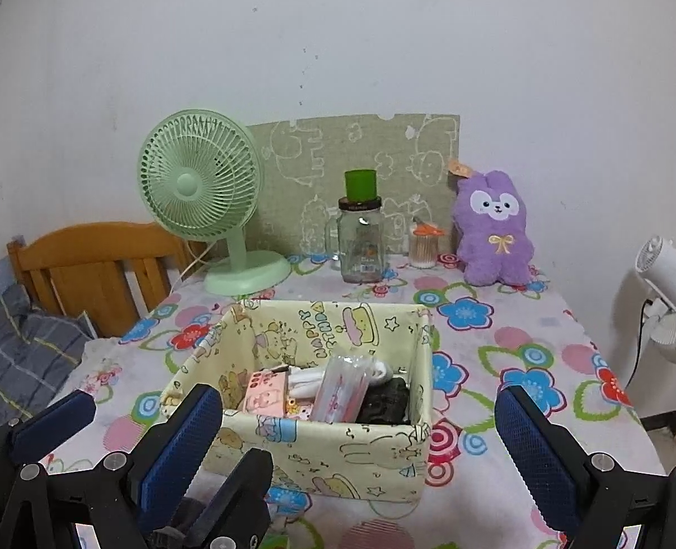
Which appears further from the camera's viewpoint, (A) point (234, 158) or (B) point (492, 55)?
(B) point (492, 55)

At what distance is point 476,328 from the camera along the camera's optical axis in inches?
17.14

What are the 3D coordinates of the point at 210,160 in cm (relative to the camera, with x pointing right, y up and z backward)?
(-18.6, 16.6, -45.7)

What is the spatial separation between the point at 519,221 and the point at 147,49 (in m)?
0.879

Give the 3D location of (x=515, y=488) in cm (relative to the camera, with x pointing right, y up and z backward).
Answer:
(14.5, -17.6, -21.6)

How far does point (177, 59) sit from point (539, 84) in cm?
75.4

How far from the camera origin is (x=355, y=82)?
1.909 feet

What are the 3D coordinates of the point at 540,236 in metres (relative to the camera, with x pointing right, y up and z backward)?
(0.428, 0.086, -0.638)

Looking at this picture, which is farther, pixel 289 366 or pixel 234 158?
pixel 234 158

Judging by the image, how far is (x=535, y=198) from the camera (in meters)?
0.609

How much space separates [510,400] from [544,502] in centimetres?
3.7

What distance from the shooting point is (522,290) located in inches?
20.37

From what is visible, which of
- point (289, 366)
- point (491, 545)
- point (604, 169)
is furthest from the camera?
point (604, 169)

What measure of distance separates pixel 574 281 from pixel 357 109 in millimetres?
608

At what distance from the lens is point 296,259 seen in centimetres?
71.3

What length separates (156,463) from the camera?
0.068 meters

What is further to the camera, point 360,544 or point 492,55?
point 492,55

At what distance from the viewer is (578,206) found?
59.4 centimetres

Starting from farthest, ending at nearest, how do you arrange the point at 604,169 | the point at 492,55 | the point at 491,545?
the point at 604,169 > the point at 492,55 > the point at 491,545

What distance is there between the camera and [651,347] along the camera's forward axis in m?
0.514

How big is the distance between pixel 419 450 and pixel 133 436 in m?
0.306

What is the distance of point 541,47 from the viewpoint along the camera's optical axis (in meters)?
0.477

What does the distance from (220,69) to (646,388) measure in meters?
1.497
